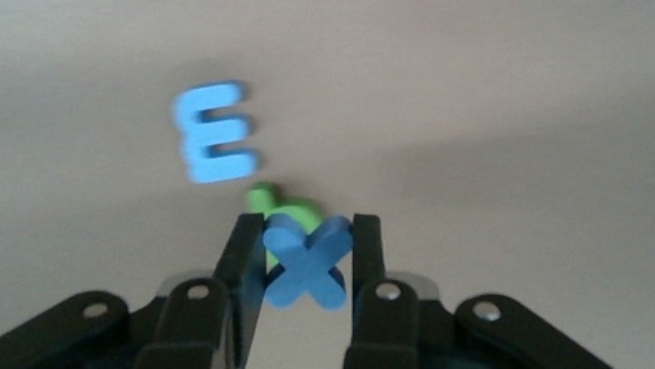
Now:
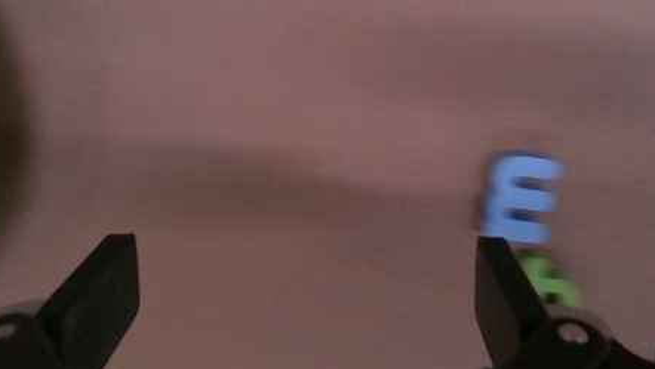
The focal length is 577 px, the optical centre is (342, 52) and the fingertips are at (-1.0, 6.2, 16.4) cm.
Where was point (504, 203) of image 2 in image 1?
[198, 142]
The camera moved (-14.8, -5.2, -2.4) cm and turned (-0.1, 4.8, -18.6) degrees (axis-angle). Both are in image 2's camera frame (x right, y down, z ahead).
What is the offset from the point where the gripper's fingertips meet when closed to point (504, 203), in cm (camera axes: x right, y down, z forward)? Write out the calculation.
Match in image 1: (198, 142)
Lens distortion: small
Corrected for the turn = (198, 142) rotated by (0.1, -4.8, 18.6) degrees = (124, 83)
Parallax in x = 124 - 504 = -380 px
Pixels from centre = 124 - 342 = -218 px
Depth = (focal length * move right - pixels from centre * move ahead) / parallax = (577 * (-14.8) - (-218) * (-2.4)) / (-380) = (-8539.6 - 523.2) / (-380) = -9062.8 / (-380) = 23.8 cm
Right of the camera = (x - centre x) * depth / focal length = (504 - 342) * 23.8 / 577 = 6.7 cm
Down from the camera = (y - centre y) * depth / focal length = (203 - 52) * 23.8 / 577 = 6.2 cm
Offset = (right, down, depth) - fingertips = (6.7, 6.2, 23.8) - (-1.0, 6.2, 16.4) = (7.7, 0.0, 7.4) cm
Would the fingertips close on that exact spot? no
